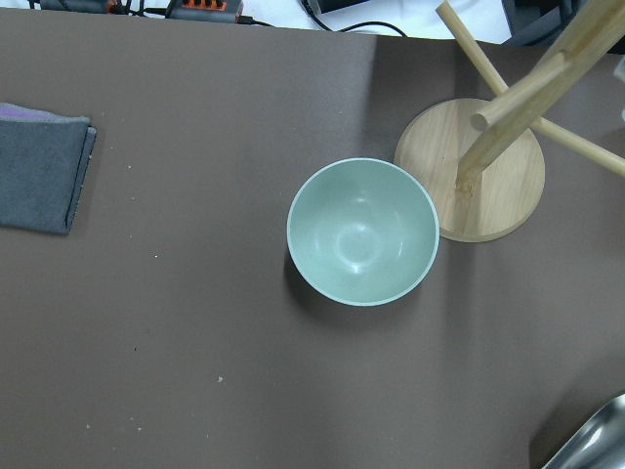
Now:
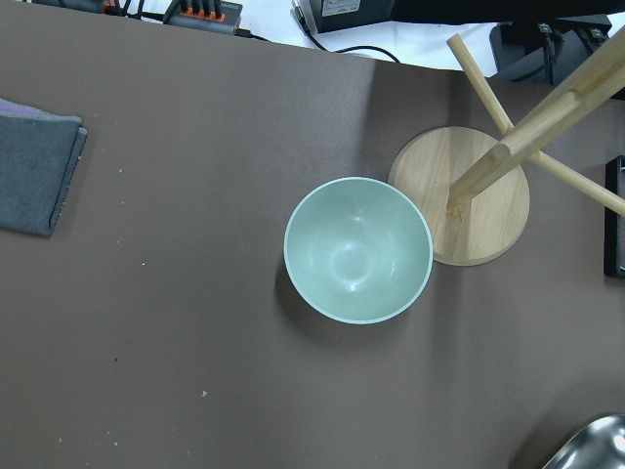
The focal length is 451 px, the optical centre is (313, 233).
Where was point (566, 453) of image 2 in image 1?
[592, 428]
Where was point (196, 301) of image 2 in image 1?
[208, 290]
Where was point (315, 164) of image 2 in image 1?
[319, 147]
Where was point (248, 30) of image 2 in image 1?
[250, 17]
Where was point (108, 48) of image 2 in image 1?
[112, 47]
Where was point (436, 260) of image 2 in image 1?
[446, 237]
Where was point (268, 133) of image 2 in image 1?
[270, 119]
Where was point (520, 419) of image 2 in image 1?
[540, 396]
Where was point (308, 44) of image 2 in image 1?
[311, 25]
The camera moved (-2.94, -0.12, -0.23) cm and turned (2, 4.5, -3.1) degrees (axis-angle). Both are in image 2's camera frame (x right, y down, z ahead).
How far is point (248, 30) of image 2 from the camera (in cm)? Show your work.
In image 1: (250, 17)
Lens distortion: small
Corrected for the turn = (250, 17) rotated by (-2, -4.5, 3.1) degrees = (226, 29)
Disparity in x = 226 - 248 = -22 px
Pixels from centre = 226 - 313 = -87 px
Depth = (focal length * move right - pixels from centre * move ahead) / disparity = (451 * (-2.94) - (-87) * (-0.23)) / (-22) = (-1325.94 - 20.01) / (-22) = -1345.95 / (-22) = 61.2 cm
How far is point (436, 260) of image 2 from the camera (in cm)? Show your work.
In image 1: (446, 237)
Lens distortion: small
Corrected for the turn = (446, 237) rotated by (-2, -4.5, 3.1) degrees = (408, 259)
Disparity in x = 408 - 436 = -28 px
Pixels from centre = 408 - 313 = 95 px
Depth = (focal length * move right - pixels from centre * move ahead) / disparity = (451 * (-2.94) - 95 * (-0.23)) / (-28) = (-1325.94 - (-21.85)) / (-28) = -1304.09 / (-28) = 46.6 cm
